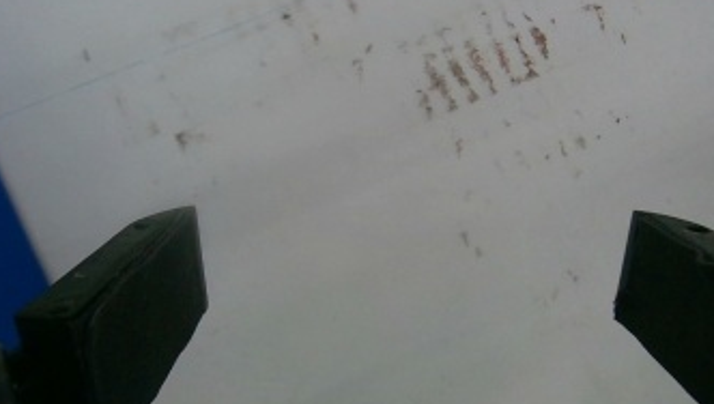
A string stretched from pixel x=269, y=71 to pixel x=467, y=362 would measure 17.3 cm.
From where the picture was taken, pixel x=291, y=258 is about 22.6 cm away.
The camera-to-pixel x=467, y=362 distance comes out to 23.4 cm.
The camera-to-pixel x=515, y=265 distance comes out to 23.4 cm.
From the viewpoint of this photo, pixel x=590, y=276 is 23.7 cm away.
